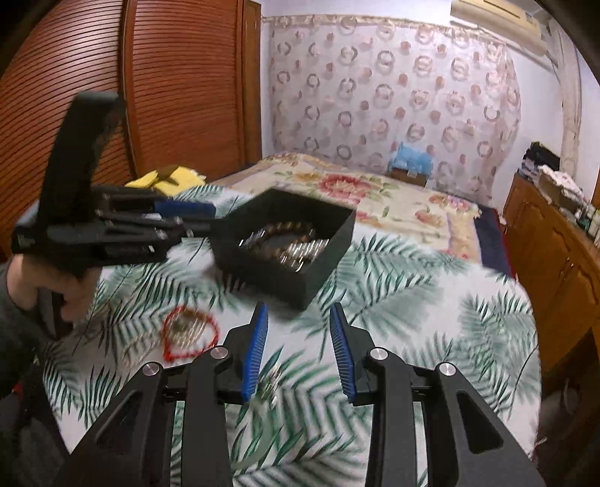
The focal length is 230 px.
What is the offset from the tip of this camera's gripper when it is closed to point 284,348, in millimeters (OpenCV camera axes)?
(-14, 48, 62)

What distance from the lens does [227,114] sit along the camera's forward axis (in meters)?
1.088

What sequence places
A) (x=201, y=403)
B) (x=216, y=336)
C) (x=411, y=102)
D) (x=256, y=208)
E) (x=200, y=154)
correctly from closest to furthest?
(x=201, y=403)
(x=216, y=336)
(x=256, y=208)
(x=200, y=154)
(x=411, y=102)

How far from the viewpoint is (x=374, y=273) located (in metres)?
0.262

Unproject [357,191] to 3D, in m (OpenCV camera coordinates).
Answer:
(0.296, -0.309, 1.115)

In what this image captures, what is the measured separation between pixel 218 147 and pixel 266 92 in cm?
126.5

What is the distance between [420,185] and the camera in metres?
1.600

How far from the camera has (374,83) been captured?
1477 mm

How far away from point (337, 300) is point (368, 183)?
3.594ft

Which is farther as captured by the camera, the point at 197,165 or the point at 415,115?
the point at 415,115

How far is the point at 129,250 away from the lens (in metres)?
0.104

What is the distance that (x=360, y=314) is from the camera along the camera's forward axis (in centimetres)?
21.9

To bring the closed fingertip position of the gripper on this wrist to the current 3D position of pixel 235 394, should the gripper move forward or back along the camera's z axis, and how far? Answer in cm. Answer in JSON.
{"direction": "back", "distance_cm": 6.6}

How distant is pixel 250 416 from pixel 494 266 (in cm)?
96.7

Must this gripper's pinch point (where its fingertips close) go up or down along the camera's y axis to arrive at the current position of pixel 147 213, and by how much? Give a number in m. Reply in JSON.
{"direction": "up", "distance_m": 0.072}

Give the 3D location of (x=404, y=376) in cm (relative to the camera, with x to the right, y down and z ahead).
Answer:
(3.5, 4.1, 6.3)

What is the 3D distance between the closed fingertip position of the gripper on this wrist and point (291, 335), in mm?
83

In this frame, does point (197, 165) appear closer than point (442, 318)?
No

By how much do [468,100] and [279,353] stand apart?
6.963 feet

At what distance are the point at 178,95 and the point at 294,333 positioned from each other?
1.109 meters

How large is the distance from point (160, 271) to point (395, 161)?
1.939 m

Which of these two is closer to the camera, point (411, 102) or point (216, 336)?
point (216, 336)

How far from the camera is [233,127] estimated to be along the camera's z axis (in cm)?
117.3

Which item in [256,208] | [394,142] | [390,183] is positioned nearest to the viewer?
[256,208]

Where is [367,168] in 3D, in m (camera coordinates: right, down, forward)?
(0.629, -0.770, 1.955)

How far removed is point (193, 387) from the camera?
5.7cm

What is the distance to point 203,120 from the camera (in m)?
0.964
